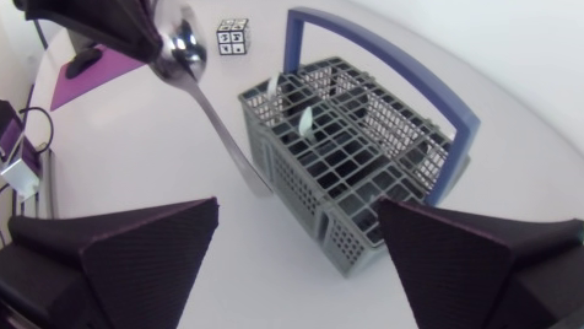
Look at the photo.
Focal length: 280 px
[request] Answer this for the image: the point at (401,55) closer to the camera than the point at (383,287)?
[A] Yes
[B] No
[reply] [A] Yes
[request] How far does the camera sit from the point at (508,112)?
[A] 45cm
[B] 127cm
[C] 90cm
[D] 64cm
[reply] [A] 45cm
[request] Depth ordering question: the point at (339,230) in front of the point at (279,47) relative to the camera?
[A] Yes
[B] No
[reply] [A] Yes
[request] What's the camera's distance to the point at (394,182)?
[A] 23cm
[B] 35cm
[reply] [A] 23cm
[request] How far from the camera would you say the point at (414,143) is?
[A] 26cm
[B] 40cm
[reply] [A] 26cm
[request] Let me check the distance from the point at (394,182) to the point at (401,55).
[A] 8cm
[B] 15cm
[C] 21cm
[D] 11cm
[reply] [D] 11cm
